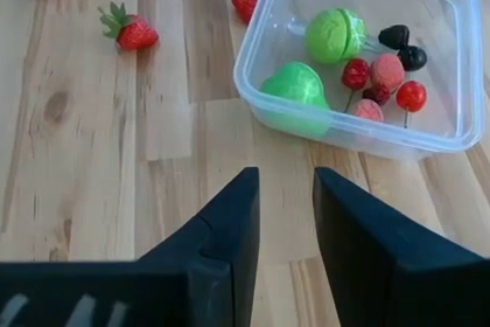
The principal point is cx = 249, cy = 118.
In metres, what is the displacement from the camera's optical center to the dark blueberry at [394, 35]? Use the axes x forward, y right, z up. [0.337, 0.126, 0.074]
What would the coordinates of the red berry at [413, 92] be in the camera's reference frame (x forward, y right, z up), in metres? [0.310, 0.131, 0.022]
